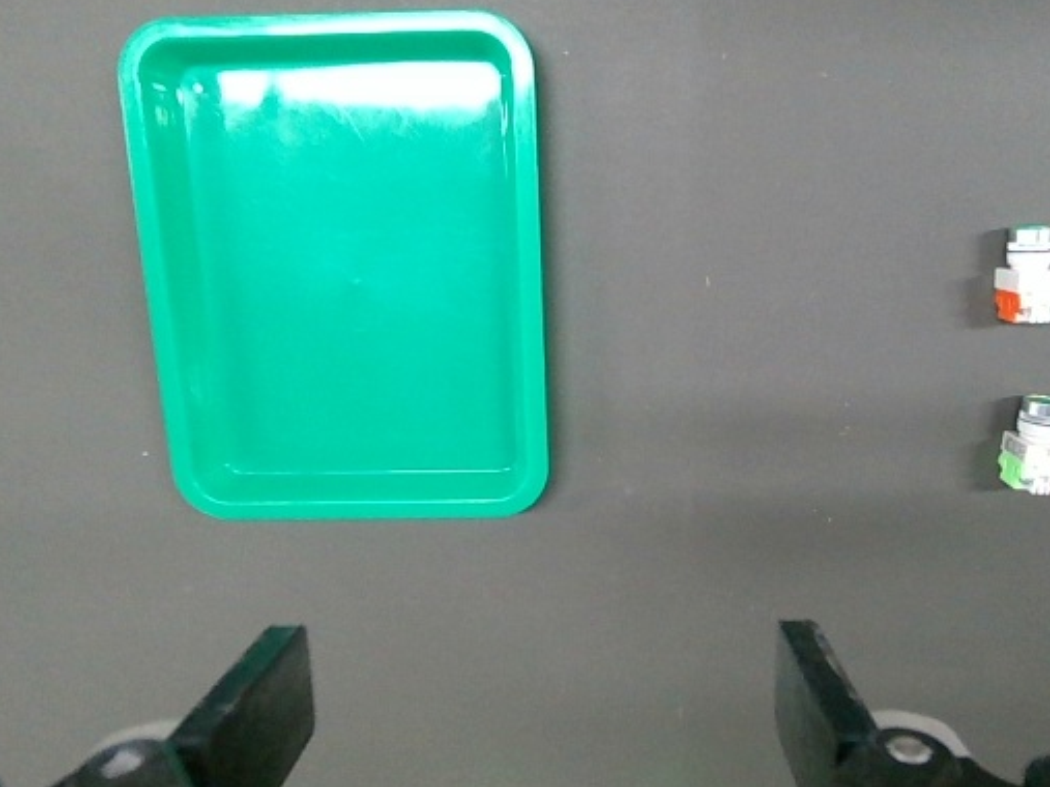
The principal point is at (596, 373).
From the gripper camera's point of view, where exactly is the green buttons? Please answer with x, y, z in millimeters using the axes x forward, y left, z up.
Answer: (512, -280, 62)
